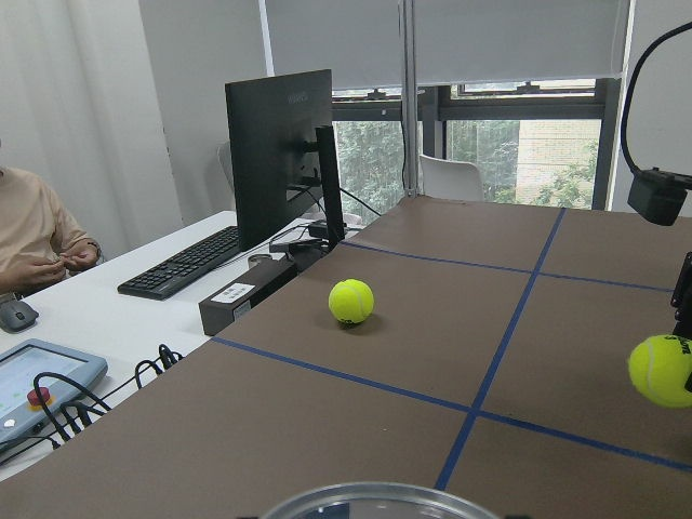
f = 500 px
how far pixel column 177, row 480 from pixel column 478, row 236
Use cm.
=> roughly 77.3 cm
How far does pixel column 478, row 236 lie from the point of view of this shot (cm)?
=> The camera is 106.9 cm from pixel column 478, row 236.
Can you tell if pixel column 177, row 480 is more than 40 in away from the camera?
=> no
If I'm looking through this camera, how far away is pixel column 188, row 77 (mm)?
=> It's about 2246 mm away.
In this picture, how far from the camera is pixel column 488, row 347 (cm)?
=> Roughly 68.7 cm.
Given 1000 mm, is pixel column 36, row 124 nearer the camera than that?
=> no
